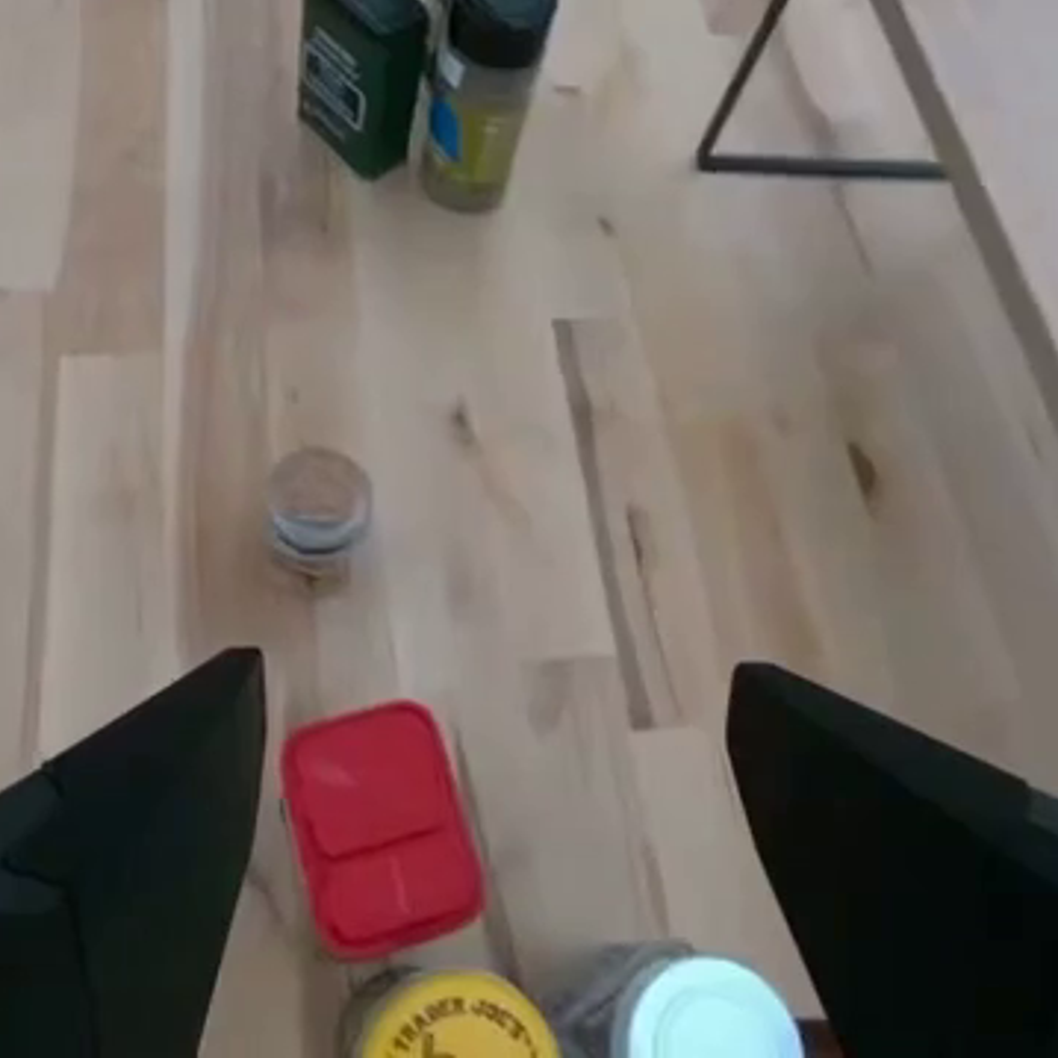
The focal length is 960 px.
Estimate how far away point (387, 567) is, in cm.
38.8
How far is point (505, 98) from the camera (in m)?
0.41
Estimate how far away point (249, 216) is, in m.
0.46
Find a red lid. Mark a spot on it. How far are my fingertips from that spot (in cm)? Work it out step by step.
Where the fingertips would meet: at (505, 695), depth: about 10.9 cm
Red lid: at (372, 806), depth: about 26.8 cm
Ahead = object depth - fingertip depth = 26.8 - 10.9 = 15.9 cm
Right of the fingertips: about -2.2 cm
Down from the fingertips: about 5.8 cm
Straight-line distance = sqrt(ahead^2 + right^2 + down^2) = sqrt(15.9^2 + (-2.2)^2 + 5.8^2) = 17.1 cm
